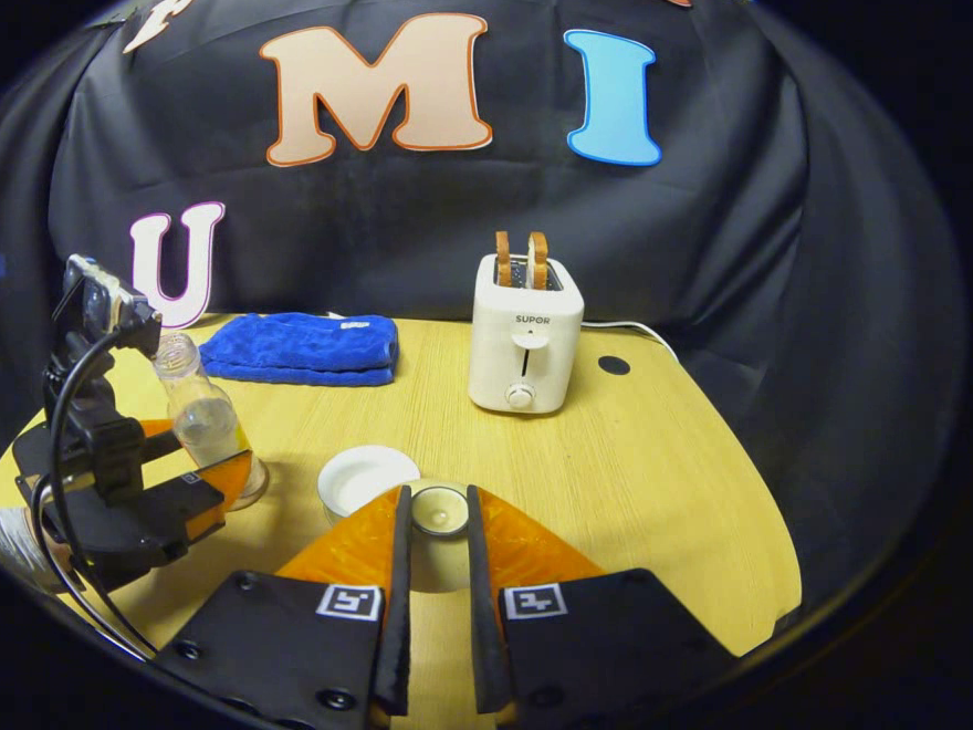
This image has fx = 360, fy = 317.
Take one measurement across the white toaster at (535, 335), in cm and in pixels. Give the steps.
Real size ≈ 12.1 cm
Opposite edges: (472, 331), (576, 338)
Size in the image = √((576 - 472)² + (338 - 331)²) = 104 px
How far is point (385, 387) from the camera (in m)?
0.512
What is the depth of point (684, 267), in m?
0.532
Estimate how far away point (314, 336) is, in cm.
58.9
